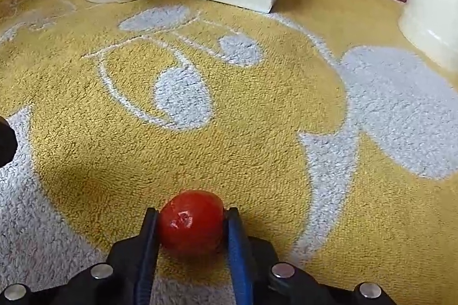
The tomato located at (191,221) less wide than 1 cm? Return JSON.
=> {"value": false}
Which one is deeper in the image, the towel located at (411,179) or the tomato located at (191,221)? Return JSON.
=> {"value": "towel"}
